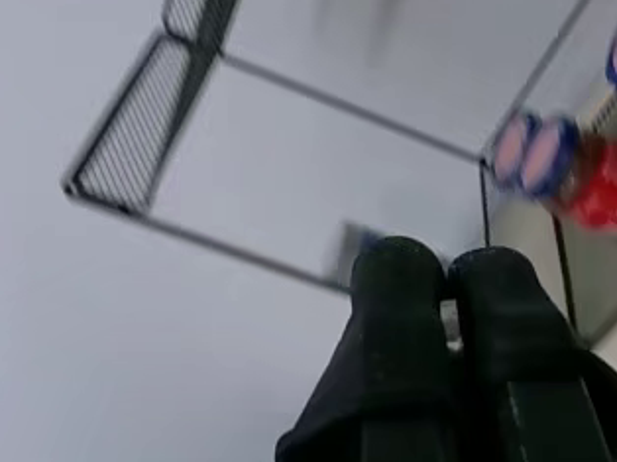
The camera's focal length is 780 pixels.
The distance from the camera to the surface at [443, 315] is 9 cm.
Looking at the surface at [566, 185] and the surface at [325, 50], the one further back is the surface at [325, 50].
The camera is separated from the surface at [511, 411] by 6 cm.
Between the surface at [545, 315] and the surface at [403, 44], the one more in the foreground is the surface at [545, 315].
The estimated depth of the surface at [421, 386] from the camera is 7 cm.
As the crow flies, the surface at [545, 315] to the surface at [403, 44] is 56 cm.
